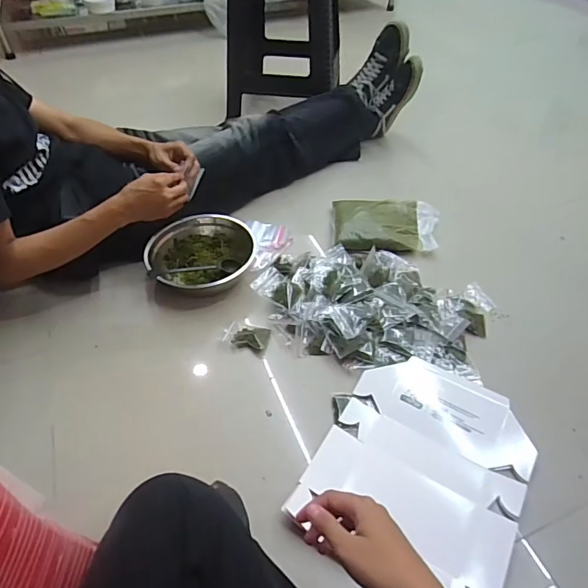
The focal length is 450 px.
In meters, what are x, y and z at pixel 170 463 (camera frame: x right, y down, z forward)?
(-0.198, 0.271, 0.715)

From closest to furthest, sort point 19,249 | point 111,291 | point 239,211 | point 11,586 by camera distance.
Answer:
point 11,586, point 19,249, point 111,291, point 239,211

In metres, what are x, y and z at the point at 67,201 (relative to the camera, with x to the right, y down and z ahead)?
(-0.446, -0.182, 0.879)

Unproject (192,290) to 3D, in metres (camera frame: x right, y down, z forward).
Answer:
(-0.218, -0.007, 0.964)

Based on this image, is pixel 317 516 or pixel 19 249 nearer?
pixel 317 516

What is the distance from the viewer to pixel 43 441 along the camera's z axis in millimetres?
713

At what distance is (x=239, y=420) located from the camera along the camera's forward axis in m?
0.758

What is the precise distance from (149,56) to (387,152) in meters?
1.530

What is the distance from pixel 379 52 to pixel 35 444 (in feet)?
4.145

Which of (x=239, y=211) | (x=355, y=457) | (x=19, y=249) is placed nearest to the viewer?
(x=355, y=457)

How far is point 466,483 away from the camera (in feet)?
2.203

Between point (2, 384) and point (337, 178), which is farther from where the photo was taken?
point (337, 178)

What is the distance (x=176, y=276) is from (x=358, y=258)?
398 millimetres

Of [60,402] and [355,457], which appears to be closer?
[355,457]

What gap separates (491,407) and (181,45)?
91.31 inches

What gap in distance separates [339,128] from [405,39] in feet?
1.002

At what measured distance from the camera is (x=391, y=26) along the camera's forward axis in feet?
4.065

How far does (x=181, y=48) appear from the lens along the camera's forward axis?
2.234 metres

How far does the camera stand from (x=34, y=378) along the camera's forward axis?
820 millimetres

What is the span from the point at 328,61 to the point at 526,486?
1.246 meters

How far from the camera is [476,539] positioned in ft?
2.040

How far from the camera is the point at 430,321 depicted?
33.51 inches

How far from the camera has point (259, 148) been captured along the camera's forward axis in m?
1.112
